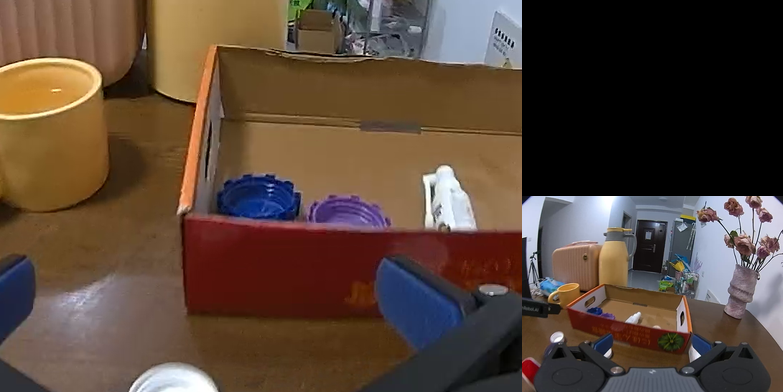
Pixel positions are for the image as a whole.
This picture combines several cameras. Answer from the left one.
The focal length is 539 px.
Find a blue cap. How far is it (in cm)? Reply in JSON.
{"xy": [257, 199], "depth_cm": 35.7}
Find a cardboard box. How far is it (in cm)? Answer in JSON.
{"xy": [307, 269], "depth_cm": 26.2}
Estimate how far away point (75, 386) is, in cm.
24.4
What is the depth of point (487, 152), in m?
0.44
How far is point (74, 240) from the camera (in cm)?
34.2
